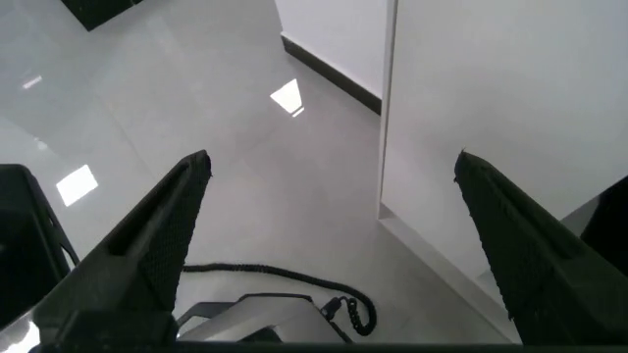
In the comparison between point (201, 232) and point (361, 336), the closer to the camera is point (361, 336).
Measured in 3D, the distance from point (361, 336) to point (201, 232) is 486 mm.
